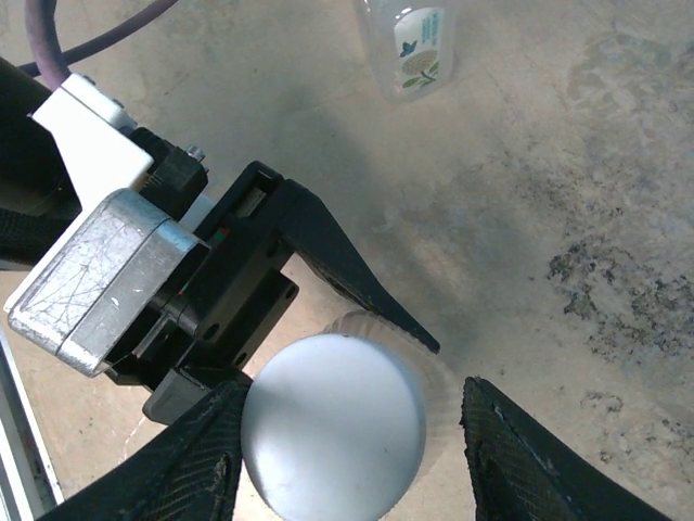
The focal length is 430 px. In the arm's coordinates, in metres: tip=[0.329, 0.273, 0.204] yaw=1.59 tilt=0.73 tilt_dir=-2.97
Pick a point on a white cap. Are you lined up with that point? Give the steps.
White cap: pixel (331, 440)
Where the gripper would land if lowered straight down: (353, 402)
Error right in the picture ≈ -0.004 m
Error up in the picture ≈ -0.007 m
Picture right, in the arm's axes = (cos(yaw), sin(yaw)) = (cos(1.59), sin(1.59)) = (-0.019, 1.000)
Picture up, in the arm's axes = (-sin(yaw), cos(yaw)) = (-1.000, -0.019)
Move = error right × picture right + error up × picture up = -0.004 × (-0.019, 1.000) + (-0.007) × (-1.000, -0.019) = (0.007, -0.004) m
Target = tip + move = (0.329, 0.273) + (0.007, -0.004) = (0.336, 0.269) m
Length of the move = √(0.007² + (-0.004)²) = 0.008 m
Lined up (within 0.02 m)? 0.008 < 0.02, so yes
